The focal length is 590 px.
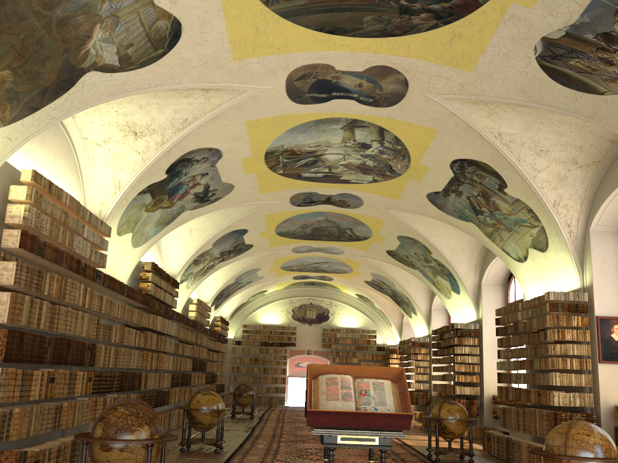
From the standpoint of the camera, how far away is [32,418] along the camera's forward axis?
9479 mm

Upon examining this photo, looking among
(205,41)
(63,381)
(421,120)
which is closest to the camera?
(205,41)

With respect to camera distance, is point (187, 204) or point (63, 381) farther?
point (187, 204)

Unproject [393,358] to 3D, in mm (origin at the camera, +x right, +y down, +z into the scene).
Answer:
(5291, 8010, 37155)

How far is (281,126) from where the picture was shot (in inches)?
539

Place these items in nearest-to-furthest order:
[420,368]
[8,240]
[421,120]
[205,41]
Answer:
[8,240] < [205,41] < [421,120] < [420,368]

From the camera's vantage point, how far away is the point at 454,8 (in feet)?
29.9

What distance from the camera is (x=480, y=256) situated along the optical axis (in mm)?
20588

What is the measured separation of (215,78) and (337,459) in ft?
27.9

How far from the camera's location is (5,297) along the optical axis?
8.78m

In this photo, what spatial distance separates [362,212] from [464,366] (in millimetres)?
6314

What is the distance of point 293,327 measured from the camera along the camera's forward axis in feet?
122

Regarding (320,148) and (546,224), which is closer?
(546,224)

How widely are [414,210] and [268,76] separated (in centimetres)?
860

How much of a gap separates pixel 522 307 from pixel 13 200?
11475 mm

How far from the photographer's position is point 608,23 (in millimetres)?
8239

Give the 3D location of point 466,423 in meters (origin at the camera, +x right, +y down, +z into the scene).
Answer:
(3.68, 4.50, 13.77)

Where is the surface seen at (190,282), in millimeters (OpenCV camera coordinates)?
(-4621, 1992, 23179)

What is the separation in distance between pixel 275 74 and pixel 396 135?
12.5ft

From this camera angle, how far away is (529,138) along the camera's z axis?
12.3m

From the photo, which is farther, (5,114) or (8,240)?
(8,240)

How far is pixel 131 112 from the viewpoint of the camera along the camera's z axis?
11.9m

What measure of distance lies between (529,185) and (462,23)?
502 centimetres
